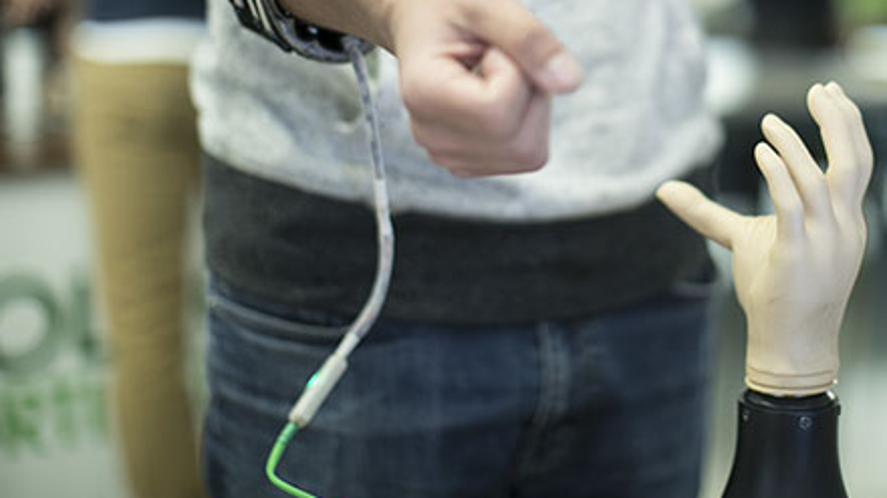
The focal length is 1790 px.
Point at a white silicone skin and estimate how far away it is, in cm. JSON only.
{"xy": [795, 244], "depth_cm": 102.6}
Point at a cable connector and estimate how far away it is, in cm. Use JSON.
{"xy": [317, 390], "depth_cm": 111.2}
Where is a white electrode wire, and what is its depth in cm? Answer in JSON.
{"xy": [379, 277], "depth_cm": 111.1}
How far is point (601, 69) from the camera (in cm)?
128.3
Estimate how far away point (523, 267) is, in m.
1.252
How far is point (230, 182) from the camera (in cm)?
126.4
